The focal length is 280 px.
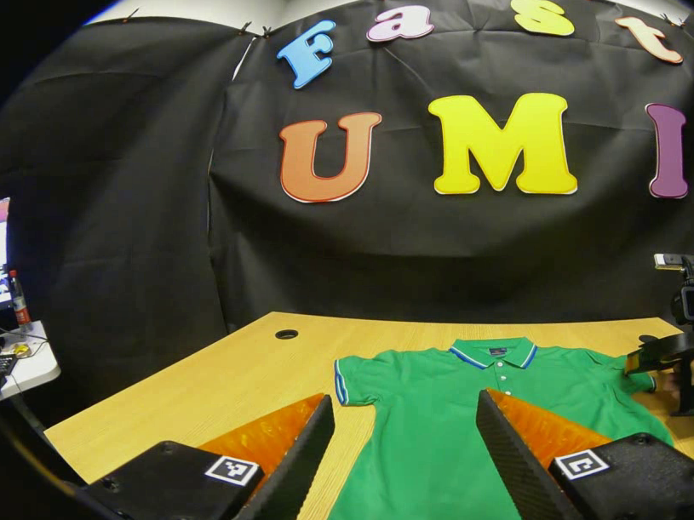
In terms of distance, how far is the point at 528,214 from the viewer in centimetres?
48.1

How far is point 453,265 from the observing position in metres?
0.574

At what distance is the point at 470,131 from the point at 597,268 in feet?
1.546

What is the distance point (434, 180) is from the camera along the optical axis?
554 mm

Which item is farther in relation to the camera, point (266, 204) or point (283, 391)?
point (266, 204)

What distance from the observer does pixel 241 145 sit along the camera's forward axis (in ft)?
2.376

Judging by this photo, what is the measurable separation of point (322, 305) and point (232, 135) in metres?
0.657

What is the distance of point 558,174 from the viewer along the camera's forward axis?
0.438 metres

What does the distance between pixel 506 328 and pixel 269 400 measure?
47.0cm

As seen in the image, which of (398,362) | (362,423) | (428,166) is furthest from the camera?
(428,166)

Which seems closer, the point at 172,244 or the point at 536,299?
the point at 536,299

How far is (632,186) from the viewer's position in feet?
1.128

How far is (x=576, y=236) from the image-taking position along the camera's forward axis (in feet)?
1.455

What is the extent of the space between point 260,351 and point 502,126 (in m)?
0.734

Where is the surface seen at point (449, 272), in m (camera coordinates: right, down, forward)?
(0.228, 0.032, 0.581)

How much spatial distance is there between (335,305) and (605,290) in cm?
69.7

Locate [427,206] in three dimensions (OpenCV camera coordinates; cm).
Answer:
(17.3, -13.5, 56.7)

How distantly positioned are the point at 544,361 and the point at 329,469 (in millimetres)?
361

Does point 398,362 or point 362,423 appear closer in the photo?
point 362,423

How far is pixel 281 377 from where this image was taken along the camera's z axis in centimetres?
38.6

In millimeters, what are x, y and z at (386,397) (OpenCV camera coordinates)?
(43, 205, 314)

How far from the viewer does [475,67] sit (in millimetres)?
460

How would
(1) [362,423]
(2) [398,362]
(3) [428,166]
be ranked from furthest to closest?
(3) [428,166] > (2) [398,362] > (1) [362,423]
